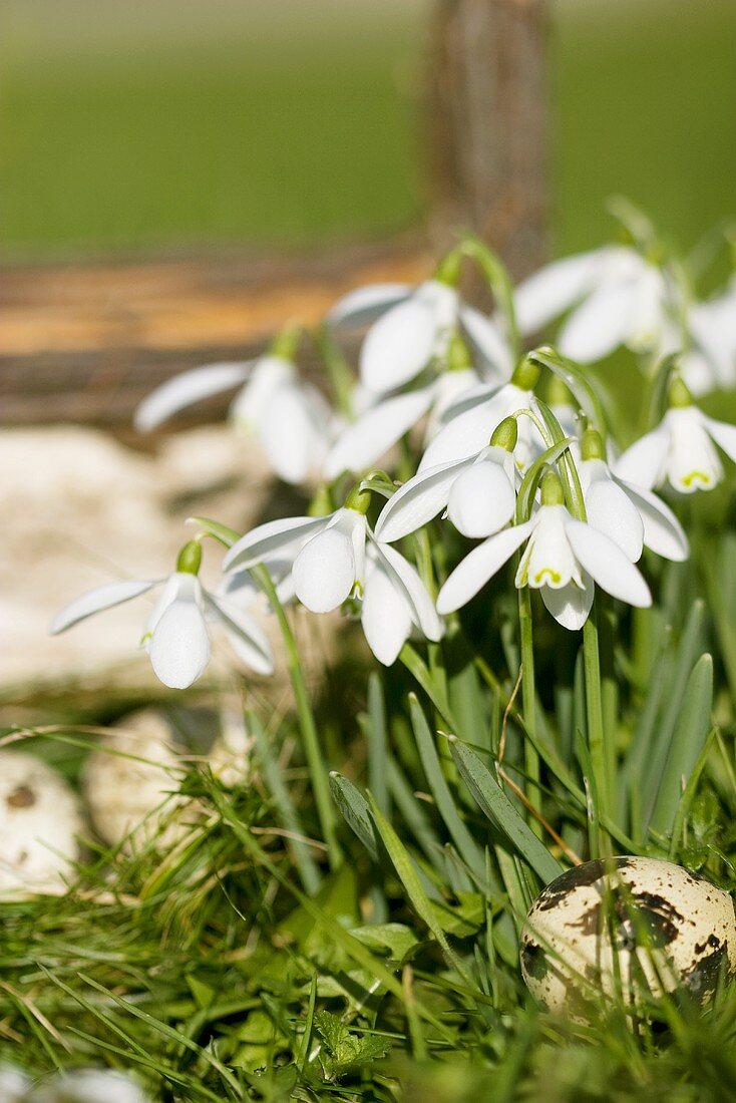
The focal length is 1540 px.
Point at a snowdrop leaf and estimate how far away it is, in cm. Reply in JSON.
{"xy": [684, 745], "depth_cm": 23.5}
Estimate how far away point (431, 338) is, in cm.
25.4
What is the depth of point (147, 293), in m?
0.375
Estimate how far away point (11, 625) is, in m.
0.342
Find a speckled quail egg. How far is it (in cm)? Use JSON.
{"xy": [137, 783], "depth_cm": 28.2}
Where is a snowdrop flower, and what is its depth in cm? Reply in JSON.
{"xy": [179, 622], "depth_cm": 22.2}
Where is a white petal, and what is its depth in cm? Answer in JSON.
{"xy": [189, 392], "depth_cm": 28.6}
